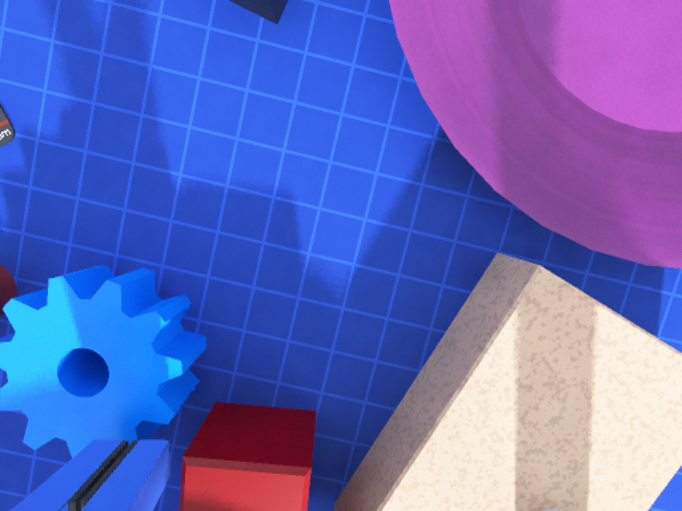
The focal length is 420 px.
Input: How long would a straight line from the box at (530, 409) to the gear at (80, 375) be? Roughly is fine.
Output: 13 centimeters
Input: What's the z-distance of the box at (530, 409) from the camera? Roughly is fine.
Output: 11 centimeters
Input: Distance of the surface at (462, 254) from the lens? Roughly is fine.
Output: 13 centimeters
Input: depth from camera for the gear at (80, 375)
Roughly is fine.
Output: 12 centimeters
Input: Find the depth of the cube at (249, 459). Roughly is fine.
Output: 11 centimeters
Input: How far apart, point to point, are the surface at (40, 59) and the surface at (388, 330)? Roughly is fine.
Output: 13 centimeters
Input: Estimate, in the real 3D scene, the distance from the surface at (593, 151) to the surface at (462, 254). Roughly is fine.
Output: 5 centimeters
Input: Could you estimate how far the surface at (247, 333) is from the camera? Roughly is fine.
Output: 14 centimeters
